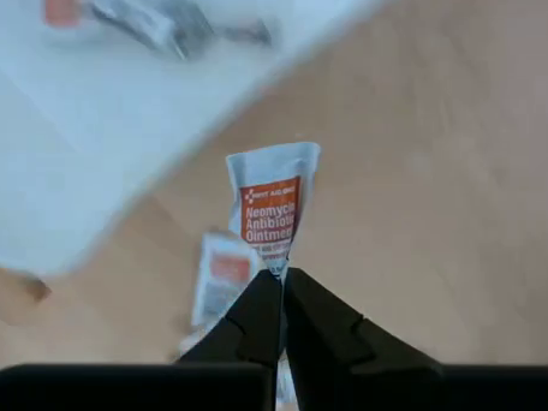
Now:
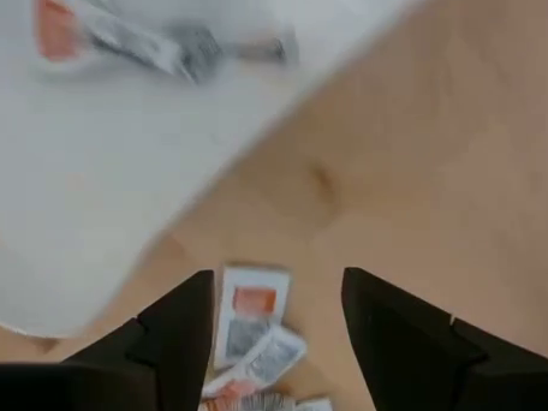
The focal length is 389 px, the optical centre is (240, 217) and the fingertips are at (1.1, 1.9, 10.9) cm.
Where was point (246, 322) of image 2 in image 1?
[221, 287]
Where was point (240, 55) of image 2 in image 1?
[229, 37]
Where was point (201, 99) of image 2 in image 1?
[187, 73]
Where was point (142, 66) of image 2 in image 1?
[136, 38]
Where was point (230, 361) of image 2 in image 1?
[204, 319]
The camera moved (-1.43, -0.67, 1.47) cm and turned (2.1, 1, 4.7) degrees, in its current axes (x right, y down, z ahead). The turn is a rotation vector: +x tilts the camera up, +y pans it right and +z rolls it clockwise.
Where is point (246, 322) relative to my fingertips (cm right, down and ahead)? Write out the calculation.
Match in image 1: (221, 287)
Lens distortion: small
Corrected for the turn = (221, 287) rotated by (-2.1, -1, -4.7) degrees = (220, 303)
Shift in x = 220 - 246 = -26 px
Pixels from centre = 220 - 240 = -20 px
Depth = (focal length * move right - pixels from centre * move ahead) / shift = (389 * (-1.43) - (-20) * 1.47) / (-26) = (-556.27 - (-29.4)) / (-26) = -526.87 / (-26) = 20.3 cm
Right of the camera = (x - centre x) * depth / focal length = (246 - 240) * 20.3 / 389 = 0.3 cm
Down from the camera = (y - centre y) * depth / focal length = (322 - 217) * 20.3 / 389 = 5.5 cm
Offset = (right, down, depth) - fingertips = (0.3, 5.5, 20.3) - (1.1, 1.9, 10.9) = (-0.8, 3.6, 9.4) cm
Between the fingers? no
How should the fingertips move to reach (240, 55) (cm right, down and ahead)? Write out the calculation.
Match in image 1: (229, 37)
Lens distortion: small
Corrected for the turn = (229, 37) rotated by (-2.1, -1, -4.7) degrees = (209, 56)
Shift in x = 209 - 240 = -31 px
Pixels from centre = 209 - 240 = -31 px
Depth = (focal length * move right - pixels from centre * move ahead) / shift = (389 * (-1.43) - (-31) * 1.47) / (-31) = (-556.27 - (-45.57)) / (-31) = -510.7 / (-31) = 16.5 cm
Right of the camera = (x - centre x) * depth / focal length = (240 - 240) * 16.5 / 389 = 0.0 cm
Down from the camera = (y - centre y) * depth / focal length = (55 - 217) * 16.5 / 389 = -6.9 cm
Offset = (right, down, depth) - fingertips = (0.0, -6.9, 16.5) - (1.1, 1.9, 10.9) = (-1.1, -8.8, 5.6) cm
Between the fingers? no
